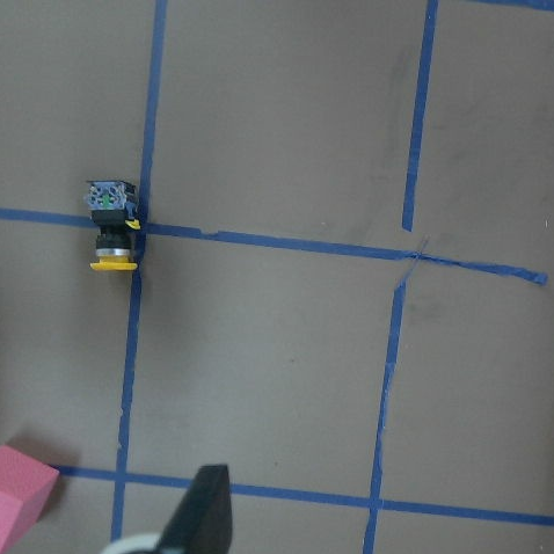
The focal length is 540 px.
How far in front of the end effector tip, along its axis, is the pink foam cube at (x=14, y=483) in meters? A rough figure will do.

Around 0.29 m

left or right to line up w/ the pink foam cube at (x=14, y=483)?

Left

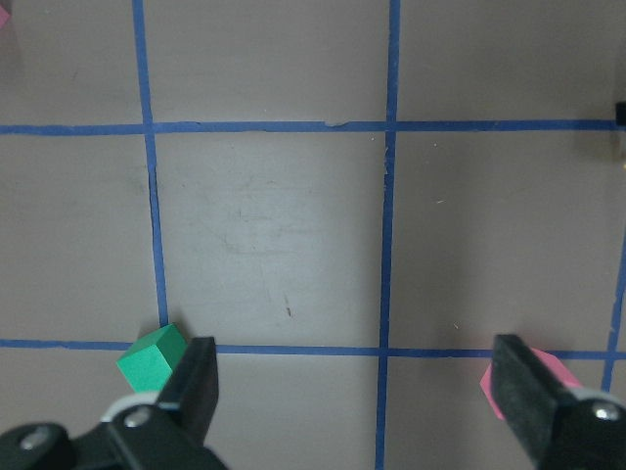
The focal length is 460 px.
How far in front of the end effector tip, along its axis, is the green foam cube in meters? A rough figure will do.

Around 0.27 m

left or right to line up w/ the green foam cube?

Left

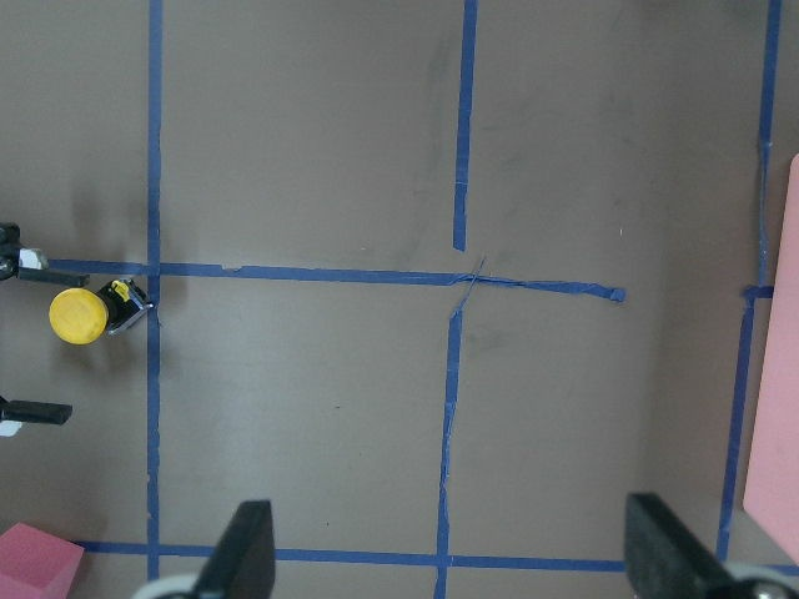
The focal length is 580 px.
How far in front of the end effector tip, along its axis, is the pink foam cube at (x=40, y=562) in meters? A rough figure will do.

Around 0.27 m

left or right to line up w/ the pink foam cube at (x=40, y=562)?

Left

